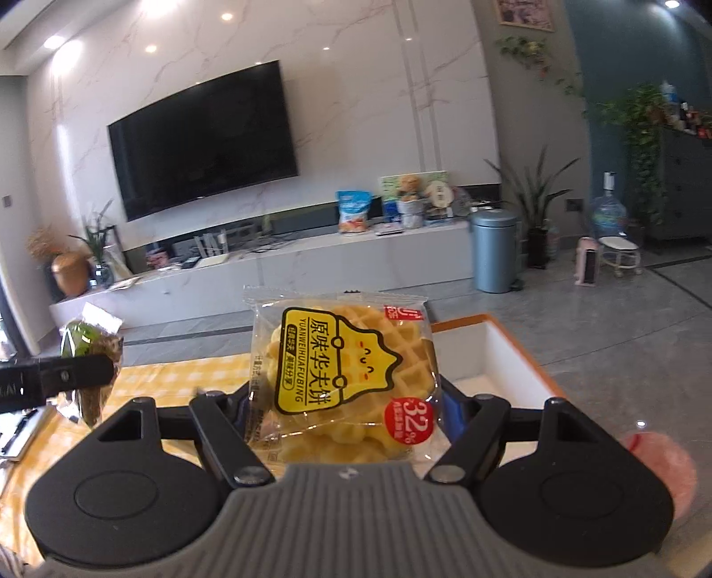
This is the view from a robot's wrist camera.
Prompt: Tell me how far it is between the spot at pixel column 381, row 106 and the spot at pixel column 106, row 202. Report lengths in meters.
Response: 1.96

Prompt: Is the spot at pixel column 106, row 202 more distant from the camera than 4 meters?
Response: no

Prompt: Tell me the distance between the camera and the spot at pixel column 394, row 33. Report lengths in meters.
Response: 1.45

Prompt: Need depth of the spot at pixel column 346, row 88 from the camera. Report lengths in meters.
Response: 1.60

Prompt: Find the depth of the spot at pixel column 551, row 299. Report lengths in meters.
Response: 1.44

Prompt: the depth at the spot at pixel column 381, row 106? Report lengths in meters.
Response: 1.65

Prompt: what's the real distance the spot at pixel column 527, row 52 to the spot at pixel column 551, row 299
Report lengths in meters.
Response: 1.56

